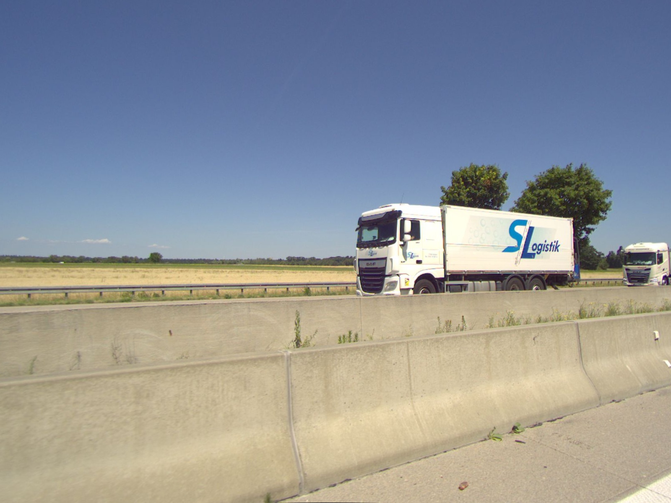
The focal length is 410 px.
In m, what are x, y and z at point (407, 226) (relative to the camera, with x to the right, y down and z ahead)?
(2.93, -1.00, 16.94)

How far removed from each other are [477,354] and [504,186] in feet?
117

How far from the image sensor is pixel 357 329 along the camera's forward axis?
18.6 feet

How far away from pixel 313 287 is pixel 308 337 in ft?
74.2

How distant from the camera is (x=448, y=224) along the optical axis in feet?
48.6

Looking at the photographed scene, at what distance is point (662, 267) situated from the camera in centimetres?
3348

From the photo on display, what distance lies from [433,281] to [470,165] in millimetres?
23993

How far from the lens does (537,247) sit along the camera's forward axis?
57.3ft

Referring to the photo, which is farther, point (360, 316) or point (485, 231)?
point (485, 231)

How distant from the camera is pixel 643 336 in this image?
5353 millimetres

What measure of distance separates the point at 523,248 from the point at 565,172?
29.3 metres

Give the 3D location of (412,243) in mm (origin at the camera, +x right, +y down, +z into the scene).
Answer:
(2775, -260, 15023)

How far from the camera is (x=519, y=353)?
4.08m

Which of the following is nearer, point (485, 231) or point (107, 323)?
point (107, 323)

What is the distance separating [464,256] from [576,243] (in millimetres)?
7313

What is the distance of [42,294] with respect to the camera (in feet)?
67.3

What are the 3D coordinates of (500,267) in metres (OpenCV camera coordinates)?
(6.49, 0.60, 16.26)

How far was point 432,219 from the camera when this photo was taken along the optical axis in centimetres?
1453

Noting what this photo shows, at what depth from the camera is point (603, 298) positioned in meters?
9.15

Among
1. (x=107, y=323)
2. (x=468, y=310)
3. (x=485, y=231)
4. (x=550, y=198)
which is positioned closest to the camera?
(x=107, y=323)

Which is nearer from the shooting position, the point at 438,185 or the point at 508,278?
the point at 508,278

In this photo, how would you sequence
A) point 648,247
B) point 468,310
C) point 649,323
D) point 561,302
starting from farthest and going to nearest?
point 648,247
point 561,302
point 468,310
point 649,323

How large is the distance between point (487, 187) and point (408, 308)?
31.4 metres
